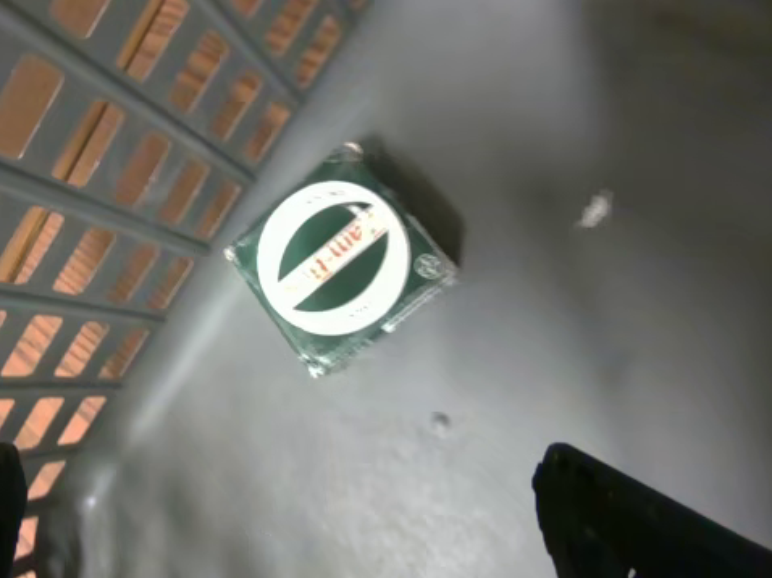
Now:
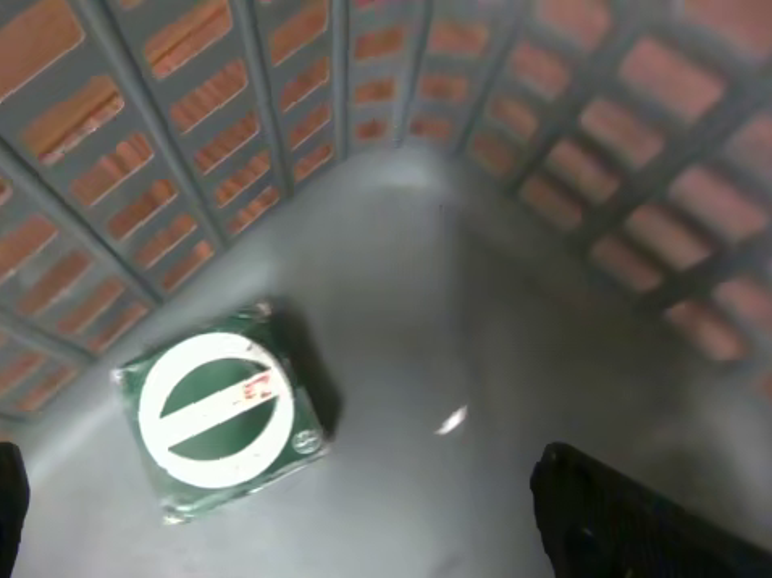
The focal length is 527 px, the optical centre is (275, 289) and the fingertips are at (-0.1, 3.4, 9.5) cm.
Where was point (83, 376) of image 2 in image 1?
[200, 266]
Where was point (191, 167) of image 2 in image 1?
[231, 10]
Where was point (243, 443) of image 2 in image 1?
[365, 282]
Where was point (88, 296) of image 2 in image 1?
[177, 180]
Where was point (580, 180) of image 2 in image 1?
out of view
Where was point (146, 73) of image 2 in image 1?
out of view
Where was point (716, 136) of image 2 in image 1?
out of view
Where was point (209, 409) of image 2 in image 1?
[323, 260]
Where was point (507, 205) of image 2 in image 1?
out of view
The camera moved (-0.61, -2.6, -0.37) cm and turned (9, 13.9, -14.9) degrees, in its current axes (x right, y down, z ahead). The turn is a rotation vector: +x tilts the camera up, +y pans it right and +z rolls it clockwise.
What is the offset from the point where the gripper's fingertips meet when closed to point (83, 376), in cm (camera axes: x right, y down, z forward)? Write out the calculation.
Match in image 1: (200, 266)
Lens distortion: small
Corrected for the turn = (200, 266) rotated by (-9, -13.9, 14.9) degrees = (61, 312)
Parallax in y = 312 - 376 = -64 px
Pixels from centre = 312 - 289 = 23 px
Depth = (focal length * move down - pixels from centre * move ahead) / parallax = (527 * (-2.6) - 23 * (-0.37)) / (-64) = (-1370.2 - (-8.51)) / (-64) = -1361.69 / (-64) = 21.3 cm
Right of the camera = (x - centre x) * depth / focal length = (83 - 275) * 21.3 / 527 = -7.8 cm
Down from the camera = (y - centre y) * depth / focal length = (376 - 289) * 21.3 / 527 = 3.5 cm
Offset = (right, down, depth) - fingertips = (-7.8, 3.5, 21.3) - (-0.1, 3.4, 9.5) = (-7.7, 0.1, 11.8) cm
Is that point where the fingertips would close? no
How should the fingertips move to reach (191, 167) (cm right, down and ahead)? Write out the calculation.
Match in image 1: (231, 10)
Lens distortion: small
Corrected for the turn = (231, 10) rotated by (-9, -13.9, 14.9) degrees = (168, 83)
Parallax in y = 83 - 167 = -84 px
Pixels from centre = 83 - 289 = -206 px
Depth = (focal length * move down - pixels from centre * move ahead) / parallax = (527 * (-2.6) - (-206) * (-0.37)) / (-84) = (-1370.2 - 76.22) / (-84) = -1446.42 / (-84) = 17.2 cm
Right of the camera = (x - centre x) * depth / focal length = (191 - 275) * 17.2 / 527 = -2.7 cm
Down from the camera = (y - centre y) * depth / focal length = (167 - 289) * 17.2 / 527 = -4.0 cm
Offset = (right, down, depth) - fingertips = (-2.7, -4.0, 17.2) - (-0.1, 3.4, 9.5) = (-2.6, -7.4, 7.7) cm
Is that point where the fingertips would close? no
